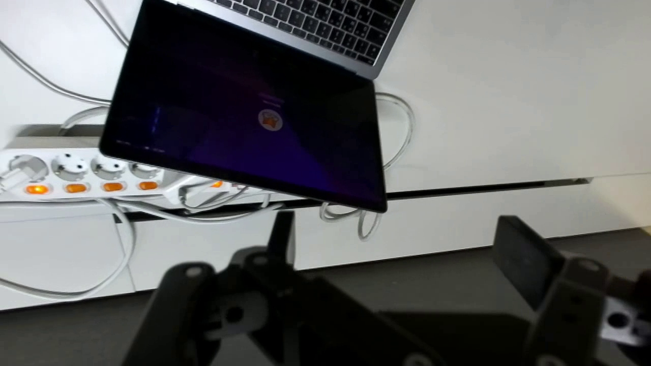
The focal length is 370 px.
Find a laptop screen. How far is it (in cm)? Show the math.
Location: (249, 112)
Edge pixels: (120, 75), (379, 129)
Span in the image = √((379 − 120)² + (129 − 75)²) = 265 px
Actual span ≈ 30.2 cm
Depth = focal length × actual span ÷ span in the image = 370 × 30.2 ÷ 265 = 42.2 cm
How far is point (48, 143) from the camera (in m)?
0.446
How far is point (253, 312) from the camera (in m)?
0.115
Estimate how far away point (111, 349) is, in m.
0.604
